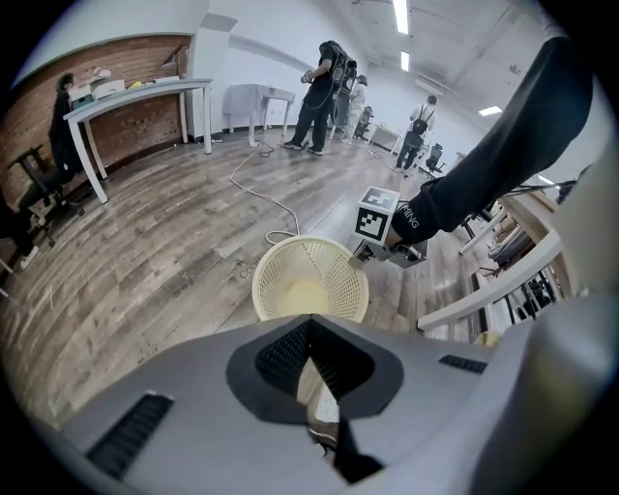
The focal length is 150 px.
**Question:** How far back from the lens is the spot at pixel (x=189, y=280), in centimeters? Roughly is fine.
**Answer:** Roughly 47 centimeters.

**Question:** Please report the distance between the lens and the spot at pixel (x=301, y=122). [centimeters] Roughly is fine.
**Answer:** It's roughly 157 centimeters from the lens.

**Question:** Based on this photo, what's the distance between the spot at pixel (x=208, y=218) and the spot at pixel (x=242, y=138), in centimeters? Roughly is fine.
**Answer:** It's about 171 centimeters.

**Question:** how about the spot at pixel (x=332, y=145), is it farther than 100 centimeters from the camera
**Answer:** yes

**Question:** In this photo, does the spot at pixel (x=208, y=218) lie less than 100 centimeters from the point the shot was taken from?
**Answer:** yes

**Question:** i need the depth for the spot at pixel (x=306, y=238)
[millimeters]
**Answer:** I'd estimate 394 millimeters.

